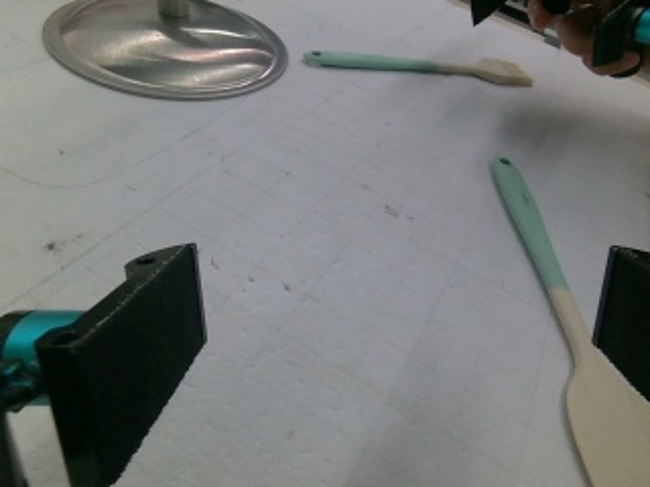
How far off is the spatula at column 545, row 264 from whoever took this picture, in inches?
Approximately 8.3 in.
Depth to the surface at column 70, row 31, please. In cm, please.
Roughly 27.8 cm from the viewpoint.
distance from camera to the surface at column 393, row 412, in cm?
Approximately 15.2 cm.
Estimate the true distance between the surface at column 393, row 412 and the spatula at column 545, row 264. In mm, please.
It comes to 115 mm.
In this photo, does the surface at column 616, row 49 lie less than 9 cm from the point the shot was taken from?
No.
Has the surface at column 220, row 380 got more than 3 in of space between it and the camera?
Yes.
